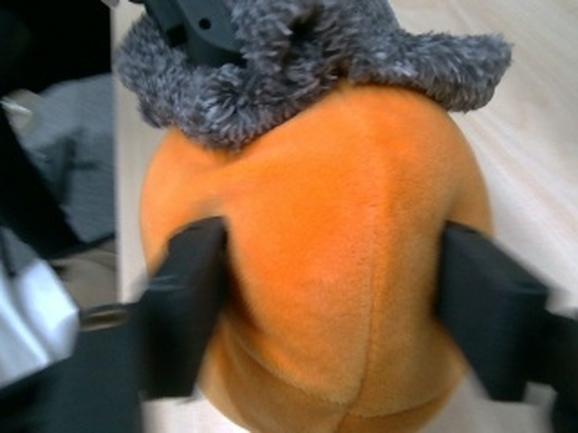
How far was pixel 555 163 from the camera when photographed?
0.200m

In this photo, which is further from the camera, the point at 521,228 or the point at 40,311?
the point at 40,311

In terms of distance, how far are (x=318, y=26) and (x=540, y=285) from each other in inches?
3.12

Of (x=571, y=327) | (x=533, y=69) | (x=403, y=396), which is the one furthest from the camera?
(x=533, y=69)

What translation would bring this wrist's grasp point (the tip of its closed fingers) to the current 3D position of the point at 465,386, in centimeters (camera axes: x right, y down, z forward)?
(6.0, 6.1, 4.1)

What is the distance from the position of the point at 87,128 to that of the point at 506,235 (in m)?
1.539

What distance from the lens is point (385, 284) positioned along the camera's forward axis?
79 millimetres

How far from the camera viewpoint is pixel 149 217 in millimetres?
112

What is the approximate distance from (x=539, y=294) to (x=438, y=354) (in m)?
0.032

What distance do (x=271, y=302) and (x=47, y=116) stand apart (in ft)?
5.849

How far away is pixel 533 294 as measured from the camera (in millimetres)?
63

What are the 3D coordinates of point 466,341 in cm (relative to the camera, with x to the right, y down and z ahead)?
(3.5, 2.5, 7.6)

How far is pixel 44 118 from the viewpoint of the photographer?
5.019 ft

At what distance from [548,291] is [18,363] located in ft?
0.979

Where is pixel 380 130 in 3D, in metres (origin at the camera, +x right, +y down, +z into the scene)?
(0.023, -0.021, 0.097)

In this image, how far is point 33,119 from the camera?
5.052 ft

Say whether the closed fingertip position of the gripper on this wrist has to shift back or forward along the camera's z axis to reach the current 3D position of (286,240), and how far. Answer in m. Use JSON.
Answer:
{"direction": "back", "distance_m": 0.033}

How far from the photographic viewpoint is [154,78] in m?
0.109

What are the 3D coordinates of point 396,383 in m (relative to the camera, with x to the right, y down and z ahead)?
(0.023, 0.035, 0.082)

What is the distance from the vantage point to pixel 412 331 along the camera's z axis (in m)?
0.083

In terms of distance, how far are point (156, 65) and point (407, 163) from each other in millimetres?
74

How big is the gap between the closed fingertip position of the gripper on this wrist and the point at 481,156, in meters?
0.142

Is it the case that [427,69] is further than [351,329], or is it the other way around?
[427,69]

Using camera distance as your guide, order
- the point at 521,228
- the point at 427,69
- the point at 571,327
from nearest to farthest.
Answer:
the point at 571,327 < the point at 427,69 < the point at 521,228

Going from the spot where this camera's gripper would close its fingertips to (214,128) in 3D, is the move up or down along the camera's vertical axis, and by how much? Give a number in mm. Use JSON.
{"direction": "up", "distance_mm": 29}

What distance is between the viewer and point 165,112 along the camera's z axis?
11.2 centimetres
